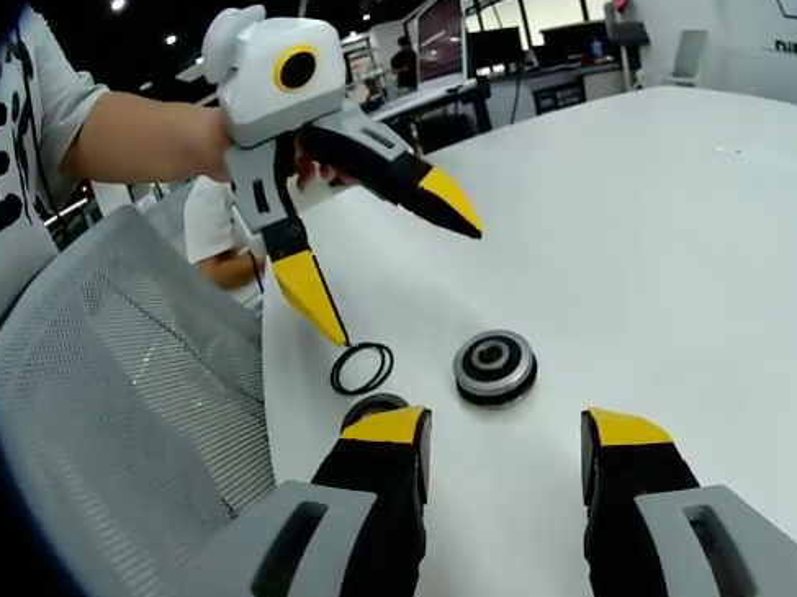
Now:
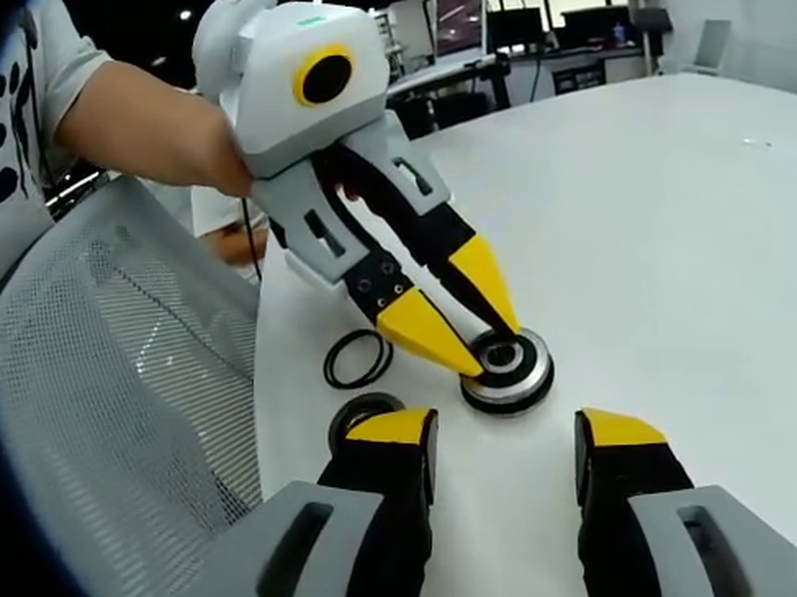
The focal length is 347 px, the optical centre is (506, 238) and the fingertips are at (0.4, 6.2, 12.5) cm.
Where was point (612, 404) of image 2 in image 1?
[616, 404]
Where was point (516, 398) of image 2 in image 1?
[504, 390]
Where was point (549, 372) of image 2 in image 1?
[532, 367]
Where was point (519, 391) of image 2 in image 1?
[506, 384]
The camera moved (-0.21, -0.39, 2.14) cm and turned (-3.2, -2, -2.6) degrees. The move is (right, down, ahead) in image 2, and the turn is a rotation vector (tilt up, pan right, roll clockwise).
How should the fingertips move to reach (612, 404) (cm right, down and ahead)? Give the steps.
In image 1: (616, 404)
Lens distortion: too large to triangulate
Estimated depth ~ 13.8 cm
Right of the camera ~ 4.8 cm
Down from the camera ~ 7.5 cm
Offset = (right, down, depth) - fingertips = (4.8, 7.5, 13.8) - (0.4, 6.2, 12.5) = (4.4, 1.3, 1.3) cm
Would closing now pinch that exact spot? maybe
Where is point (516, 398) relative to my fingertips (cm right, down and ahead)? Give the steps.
In image 1: (504, 390)
Lens distortion: small
With the camera's turn undone = (504, 390) rotated by (3.2, 2, 2.6) degrees = (510, 367)
Parallax in y = 367 - 398 = -31 px
Pixels from centre = 367 - 238 = 129 px
Depth = (focal length * move down - pixels from centre * move ahead) / parallax = (347 * (-0.39) - 129 * 2.14) / (-31) = (-135.33 - 276.06) / (-31) = -411.39 / (-31) = 13.3 cm
Right of the camera ~ 0.4 cm
Down from the camera ~ 6.6 cm
Offset = (right, down, depth) - fingertips = (0.4, 6.6, 13.3) - (0.4, 6.2, 12.5) = (0.0, 0.4, 0.8) cm
Would closing now pinch that exact spot? maybe
